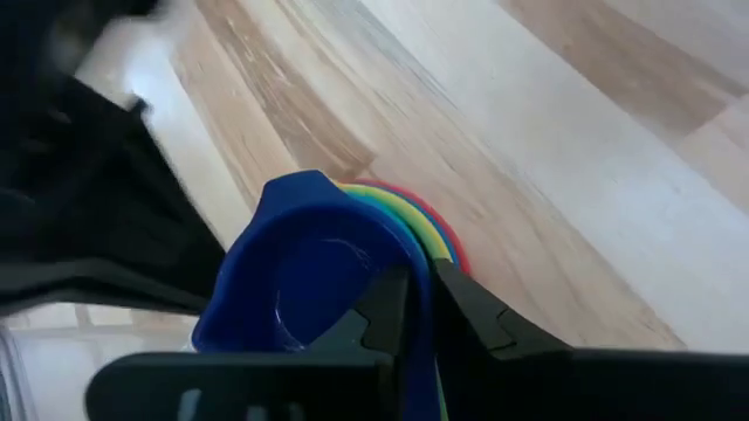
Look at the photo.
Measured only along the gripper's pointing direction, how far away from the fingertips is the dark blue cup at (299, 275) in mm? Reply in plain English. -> Ignoring sideways offset, the dark blue cup at (299, 275) is ahead of the fingertips along the gripper's pointing direction by 5 millimetres.
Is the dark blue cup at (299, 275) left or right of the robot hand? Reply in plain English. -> To reach the dark blue cup at (299, 275), the hand has to go left.
